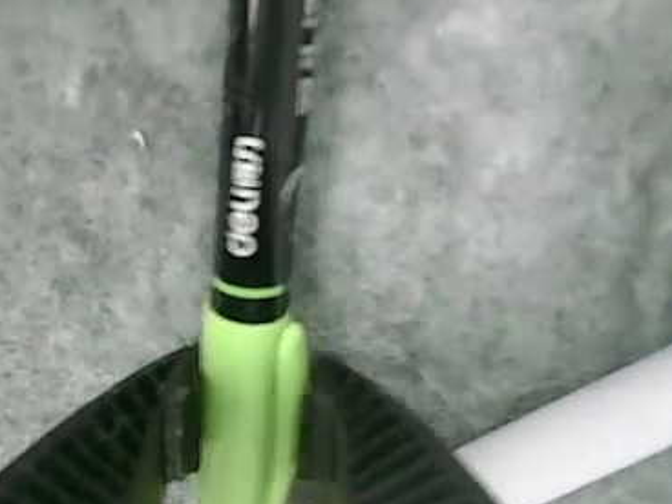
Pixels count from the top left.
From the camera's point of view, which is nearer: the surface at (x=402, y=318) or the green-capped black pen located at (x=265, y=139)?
the green-capped black pen located at (x=265, y=139)
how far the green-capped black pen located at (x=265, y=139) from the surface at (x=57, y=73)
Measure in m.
approx. 0.029 meters
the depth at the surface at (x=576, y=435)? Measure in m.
approx. 0.117 meters
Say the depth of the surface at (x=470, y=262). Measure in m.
approx. 0.114 meters
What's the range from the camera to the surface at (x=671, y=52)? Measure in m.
approx. 0.102 meters
